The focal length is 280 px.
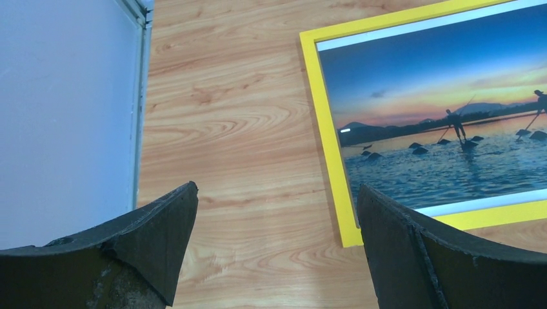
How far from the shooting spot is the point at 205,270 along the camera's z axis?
1.204 feet

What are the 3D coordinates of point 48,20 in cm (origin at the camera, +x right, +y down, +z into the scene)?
(-30.6, -18.1, 36.7)

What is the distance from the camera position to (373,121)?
0.390 meters

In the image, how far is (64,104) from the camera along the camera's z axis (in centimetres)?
36.7

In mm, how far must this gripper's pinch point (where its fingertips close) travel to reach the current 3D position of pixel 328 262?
237

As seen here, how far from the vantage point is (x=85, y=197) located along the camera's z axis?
372 mm

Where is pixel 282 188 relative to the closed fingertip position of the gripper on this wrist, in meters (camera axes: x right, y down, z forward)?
(0.007, 0.026, 0.239)

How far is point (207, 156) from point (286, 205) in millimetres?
142

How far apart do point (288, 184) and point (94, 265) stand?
328 mm

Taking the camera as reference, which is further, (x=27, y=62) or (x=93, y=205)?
(x=93, y=205)

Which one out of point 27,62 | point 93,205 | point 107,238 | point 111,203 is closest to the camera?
point 107,238

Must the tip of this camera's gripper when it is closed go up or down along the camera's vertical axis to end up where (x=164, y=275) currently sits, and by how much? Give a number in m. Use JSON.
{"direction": "down", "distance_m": 0.028}

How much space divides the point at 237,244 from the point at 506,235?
32.9 centimetres

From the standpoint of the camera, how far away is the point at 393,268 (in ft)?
0.335

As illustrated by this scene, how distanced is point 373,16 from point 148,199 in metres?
0.465

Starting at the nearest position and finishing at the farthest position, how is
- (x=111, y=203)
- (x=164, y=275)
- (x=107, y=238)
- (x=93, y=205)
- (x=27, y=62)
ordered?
(x=107, y=238) < (x=164, y=275) < (x=27, y=62) < (x=93, y=205) < (x=111, y=203)

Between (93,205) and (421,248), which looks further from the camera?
(93,205)

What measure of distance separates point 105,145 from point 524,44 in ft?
2.081

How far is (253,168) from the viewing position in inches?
15.93

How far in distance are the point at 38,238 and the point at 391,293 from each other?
14.35 inches

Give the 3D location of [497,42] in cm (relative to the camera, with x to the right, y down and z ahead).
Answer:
(31.9, -16.7, 40.2)

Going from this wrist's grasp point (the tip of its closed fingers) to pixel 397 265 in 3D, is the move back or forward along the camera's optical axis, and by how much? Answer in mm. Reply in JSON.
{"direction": "back", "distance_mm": 51}

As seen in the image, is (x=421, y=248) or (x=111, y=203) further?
(x=111, y=203)

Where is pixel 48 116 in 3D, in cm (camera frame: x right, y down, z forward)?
(-28.4, -5.1, 34.1)

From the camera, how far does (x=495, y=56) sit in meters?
0.395

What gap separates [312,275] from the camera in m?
0.345

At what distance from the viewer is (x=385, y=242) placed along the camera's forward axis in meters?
0.110
